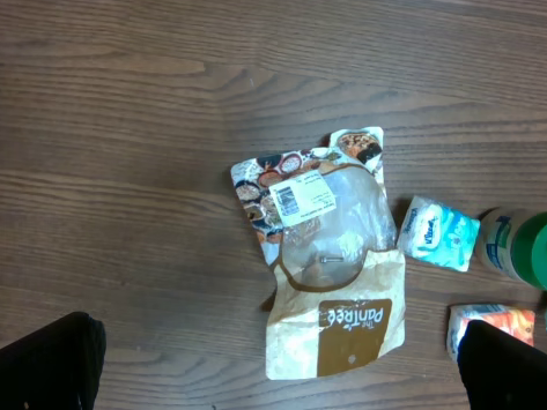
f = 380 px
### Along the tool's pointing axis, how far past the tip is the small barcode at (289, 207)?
21.1 cm

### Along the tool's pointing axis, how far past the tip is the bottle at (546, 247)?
17.8 cm

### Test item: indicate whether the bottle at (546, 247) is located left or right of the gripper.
right

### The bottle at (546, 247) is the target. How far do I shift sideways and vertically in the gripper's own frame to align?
21.1 cm to the right, 8.9 cm down

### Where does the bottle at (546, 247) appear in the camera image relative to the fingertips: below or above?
above

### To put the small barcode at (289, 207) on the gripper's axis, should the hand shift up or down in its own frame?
down

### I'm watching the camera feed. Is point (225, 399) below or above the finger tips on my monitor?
below

